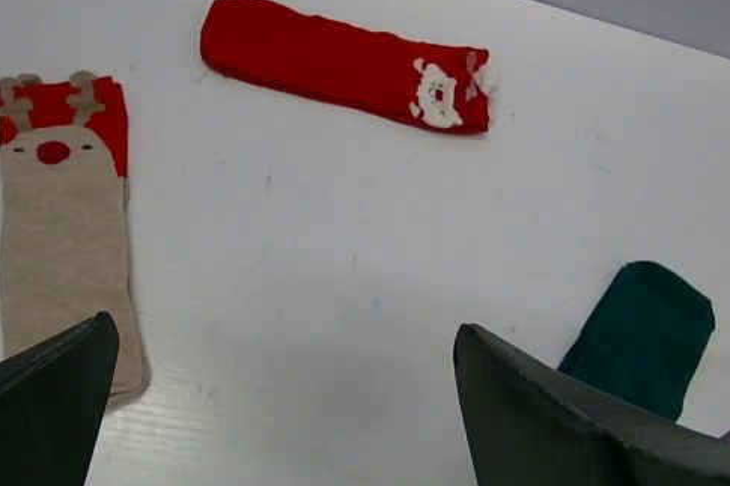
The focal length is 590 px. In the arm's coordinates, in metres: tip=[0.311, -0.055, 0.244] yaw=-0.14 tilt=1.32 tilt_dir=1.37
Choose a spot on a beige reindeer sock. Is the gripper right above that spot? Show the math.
Beige reindeer sock: pixel (63, 246)
Spot straight below the gripper: (214, 449)
Offset right in the image ≈ -0.104 m
Offset up in the image ≈ 0.118 m
Image right, in the arm's axes = (cos(yaw), sin(yaw)) = (cos(-0.14), sin(-0.14)) = (0.990, -0.140)
Image up, in the arm's axes = (-sin(yaw), cos(yaw)) = (0.140, 0.990)
Move = offset right × image right + offset up × image up = -0.104 × (0.990, -0.140) + 0.118 × (0.140, 0.990) = (-0.086, 0.131) m
Goal = tip + move = (0.311, -0.055) + (-0.086, 0.131) = (0.225, 0.076) m
Length of the move = √((-0.086)² + 0.131²) = 0.157 m
Lined up (within 0.02 m)? 0.157 ≥ 0.02, so no
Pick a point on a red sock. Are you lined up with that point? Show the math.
Red sock: pixel (425, 86)
Spot straight below the gripper: (214, 449)
Offset right in the image ≈ 0.147 m
Offset up in the image ≈ 0.287 m
Image right, in the arm's axes = (cos(yaw), sin(yaw)) = (cos(-0.14), sin(-0.14)) = (0.990, -0.140)
Image up, in the arm's axes = (-sin(yaw), cos(yaw)) = (0.140, 0.990)
Move = offset right × image right + offset up × image up = 0.147 × (0.990, -0.140) + 0.287 × (0.140, 0.990) = (0.186, 0.264) m
Goal = tip + move = (0.311, -0.055) + (0.186, 0.264) = (0.497, 0.209) m
Length of the move = √(0.186² + 0.264²) = 0.323 m
Lined up (within 0.02 m)? 0.323 ≥ 0.02, so no
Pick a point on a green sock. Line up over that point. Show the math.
Green sock: pixel (638, 346)
Spot straight below the gripper: (214, 449)
Offset right in the image ≈ 0.306 m
Offset up in the image ≈ 0.081 m
Image right, in the arm's axes = (cos(yaw), sin(yaw)) = (cos(-0.14), sin(-0.14)) = (0.990, -0.140)
Image up, in the arm's axes = (-sin(yaw), cos(yaw)) = (0.140, 0.990)
Move = offset right × image right + offset up × image up = 0.306 × (0.990, -0.140) + 0.081 × (0.140, 0.990) = (0.314, 0.037) m
Goal = tip + move = (0.311, -0.055) + (0.314, 0.037) = (0.625, -0.018) m
Length of the move = √(0.314² + 0.037²) = 0.316 m
Already lined up (within 0.02 m)? 0.316 ≥ 0.02, so no
